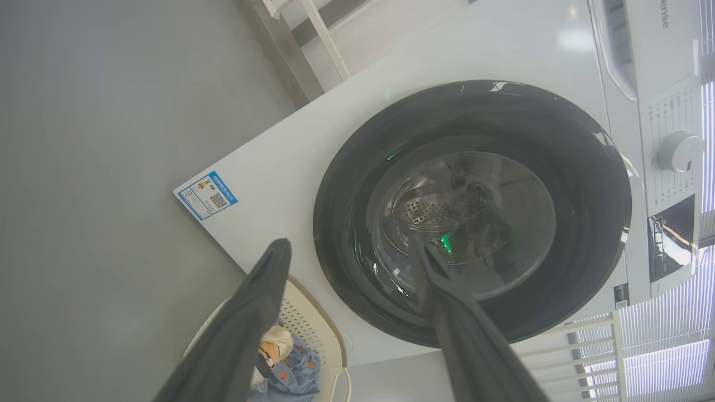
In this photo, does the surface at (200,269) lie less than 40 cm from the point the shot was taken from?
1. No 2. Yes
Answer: 1
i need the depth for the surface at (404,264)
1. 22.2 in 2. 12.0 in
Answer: 1
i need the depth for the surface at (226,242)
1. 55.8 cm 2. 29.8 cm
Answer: 1
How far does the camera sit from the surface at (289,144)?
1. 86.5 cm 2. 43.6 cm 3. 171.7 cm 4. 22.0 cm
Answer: 2
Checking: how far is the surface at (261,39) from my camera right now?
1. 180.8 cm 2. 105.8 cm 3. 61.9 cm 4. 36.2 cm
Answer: 2
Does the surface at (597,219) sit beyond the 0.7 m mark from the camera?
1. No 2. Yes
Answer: 1
